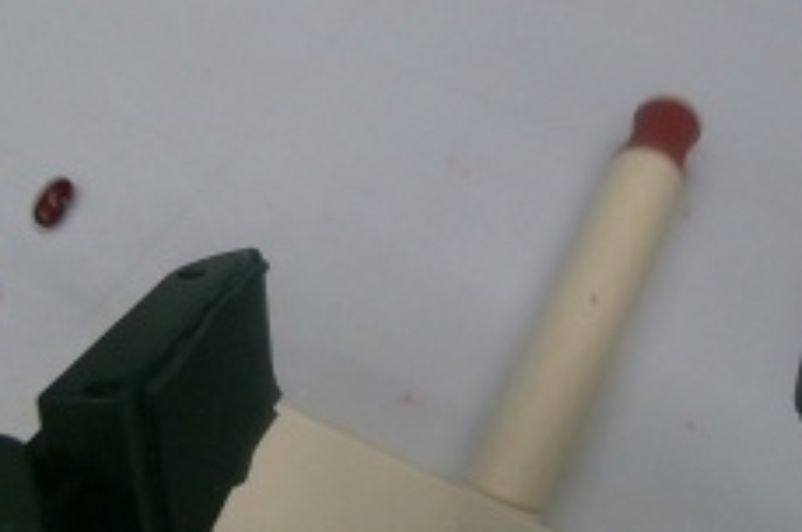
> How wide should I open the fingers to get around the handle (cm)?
Approximately 2.2 centimeters.
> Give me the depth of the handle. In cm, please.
Approximately 20.4 centimeters.
